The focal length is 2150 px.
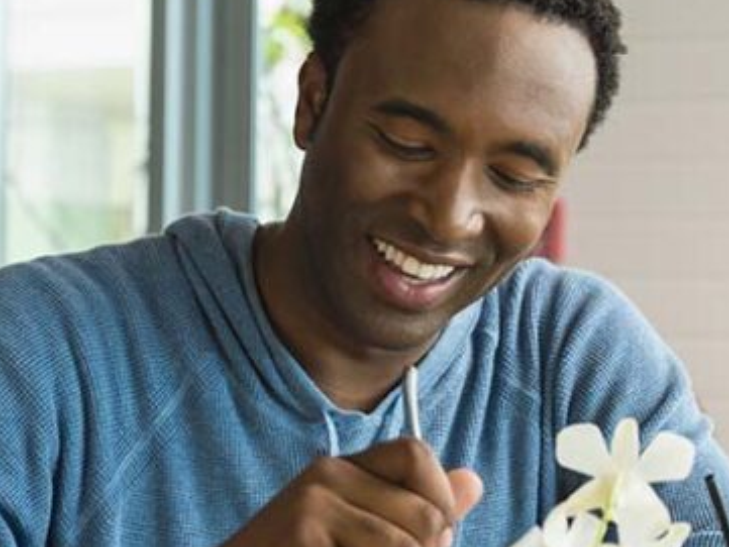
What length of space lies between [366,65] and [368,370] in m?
0.26

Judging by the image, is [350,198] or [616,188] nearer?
[350,198]

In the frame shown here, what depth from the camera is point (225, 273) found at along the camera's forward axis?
1.82 metres

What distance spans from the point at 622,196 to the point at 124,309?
11.2 feet

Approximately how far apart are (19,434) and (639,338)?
23.3 inches

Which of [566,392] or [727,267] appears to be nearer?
[566,392]

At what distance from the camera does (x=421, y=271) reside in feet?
5.82

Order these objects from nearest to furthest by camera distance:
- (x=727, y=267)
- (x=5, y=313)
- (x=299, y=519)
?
(x=299, y=519) → (x=5, y=313) → (x=727, y=267)

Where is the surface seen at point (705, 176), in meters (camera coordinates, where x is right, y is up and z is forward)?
(0.79, 0.22, 4.98)

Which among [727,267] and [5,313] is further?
[727,267]

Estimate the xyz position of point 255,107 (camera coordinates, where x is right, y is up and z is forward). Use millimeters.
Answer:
(-279, 424, 5569)

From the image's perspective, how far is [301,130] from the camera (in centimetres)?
191

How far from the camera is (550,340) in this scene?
1.92 metres

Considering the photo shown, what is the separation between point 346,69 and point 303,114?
0.34ft

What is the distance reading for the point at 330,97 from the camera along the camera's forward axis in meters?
1.85

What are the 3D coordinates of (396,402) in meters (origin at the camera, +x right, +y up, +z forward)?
(0.03, -0.11, 1.84)

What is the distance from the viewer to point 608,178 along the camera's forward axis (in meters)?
5.08

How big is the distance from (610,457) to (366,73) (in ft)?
2.44

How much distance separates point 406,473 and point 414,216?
533 mm

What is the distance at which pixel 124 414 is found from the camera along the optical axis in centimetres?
172

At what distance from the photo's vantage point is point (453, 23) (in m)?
1.74

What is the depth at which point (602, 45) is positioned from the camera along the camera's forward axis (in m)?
1.84

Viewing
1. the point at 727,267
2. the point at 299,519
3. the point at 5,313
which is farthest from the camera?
the point at 727,267
